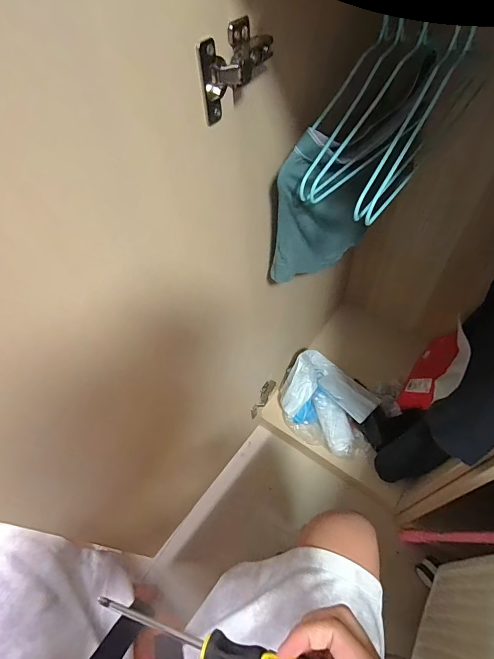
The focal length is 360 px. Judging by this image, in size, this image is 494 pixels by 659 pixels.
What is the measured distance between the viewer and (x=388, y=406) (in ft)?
3.134

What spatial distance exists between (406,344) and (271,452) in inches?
20.72

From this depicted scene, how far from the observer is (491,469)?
487mm

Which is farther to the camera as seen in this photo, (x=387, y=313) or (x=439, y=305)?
(x=387, y=313)

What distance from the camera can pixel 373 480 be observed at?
862mm

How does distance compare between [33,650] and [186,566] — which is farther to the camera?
[186,566]

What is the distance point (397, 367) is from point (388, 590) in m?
0.585

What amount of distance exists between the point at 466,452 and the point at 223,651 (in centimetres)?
42.5

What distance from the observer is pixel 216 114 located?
33.7 centimetres

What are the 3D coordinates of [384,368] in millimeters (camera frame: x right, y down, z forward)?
(439, 124, 1137)

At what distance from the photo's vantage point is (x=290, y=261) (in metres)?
0.577

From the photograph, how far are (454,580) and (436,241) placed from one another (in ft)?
2.353

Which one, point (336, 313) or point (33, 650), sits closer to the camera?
point (33, 650)

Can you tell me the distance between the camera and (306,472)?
0.944 meters

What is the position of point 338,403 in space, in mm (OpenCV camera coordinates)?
(238, 192, 925)

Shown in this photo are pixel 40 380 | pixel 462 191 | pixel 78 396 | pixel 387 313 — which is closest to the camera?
pixel 40 380

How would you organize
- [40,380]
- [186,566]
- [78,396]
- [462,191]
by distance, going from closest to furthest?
[40,380] → [78,396] → [462,191] → [186,566]

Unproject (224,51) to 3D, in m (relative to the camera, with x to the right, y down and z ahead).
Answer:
(-0.021, -0.248, 0.318)

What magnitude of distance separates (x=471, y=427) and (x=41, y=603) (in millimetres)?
581

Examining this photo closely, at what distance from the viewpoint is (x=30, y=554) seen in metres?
0.458

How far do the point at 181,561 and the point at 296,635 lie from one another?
752mm

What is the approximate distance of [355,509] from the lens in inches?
35.64

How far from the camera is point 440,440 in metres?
0.536
